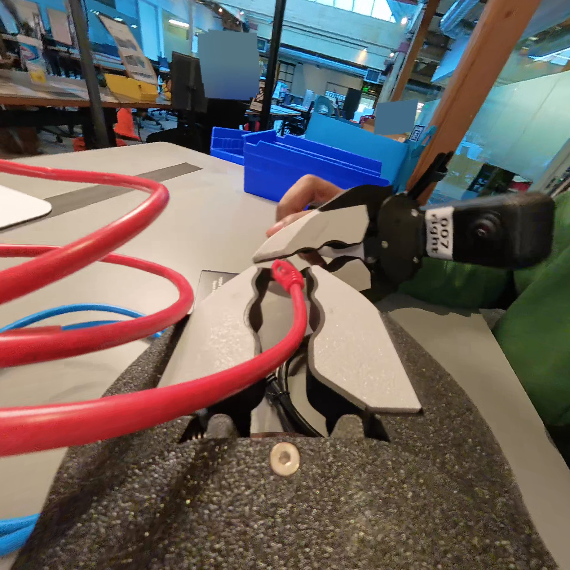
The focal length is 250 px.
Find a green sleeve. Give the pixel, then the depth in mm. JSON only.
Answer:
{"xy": [536, 313], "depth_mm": 269}

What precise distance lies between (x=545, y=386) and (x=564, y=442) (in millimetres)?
47

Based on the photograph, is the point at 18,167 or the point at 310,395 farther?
the point at 18,167

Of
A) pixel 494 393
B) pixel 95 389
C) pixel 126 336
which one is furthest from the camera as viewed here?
pixel 494 393

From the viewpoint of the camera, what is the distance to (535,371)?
251mm

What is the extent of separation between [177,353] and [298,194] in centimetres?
16.7

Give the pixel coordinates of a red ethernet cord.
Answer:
[127,329]

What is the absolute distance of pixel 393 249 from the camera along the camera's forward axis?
203 millimetres

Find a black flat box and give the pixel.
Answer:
(214, 283)

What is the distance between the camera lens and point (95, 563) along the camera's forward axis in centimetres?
3.7

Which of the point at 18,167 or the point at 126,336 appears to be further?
the point at 18,167

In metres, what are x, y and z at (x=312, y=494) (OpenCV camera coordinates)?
(0.005, 0.038, 0.044)

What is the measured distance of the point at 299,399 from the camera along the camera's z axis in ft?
0.632

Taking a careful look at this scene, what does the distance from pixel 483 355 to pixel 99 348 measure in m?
0.358

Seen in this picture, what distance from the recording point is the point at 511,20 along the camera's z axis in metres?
1.165

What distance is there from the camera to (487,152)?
12.161 feet

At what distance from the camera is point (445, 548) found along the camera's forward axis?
38 mm

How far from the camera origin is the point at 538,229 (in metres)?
0.136

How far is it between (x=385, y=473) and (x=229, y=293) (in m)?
0.078

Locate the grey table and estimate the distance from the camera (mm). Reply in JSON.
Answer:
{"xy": [198, 217], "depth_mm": 394}

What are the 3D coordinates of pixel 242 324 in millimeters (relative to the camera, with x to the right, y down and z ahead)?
(-15, 14, 88)
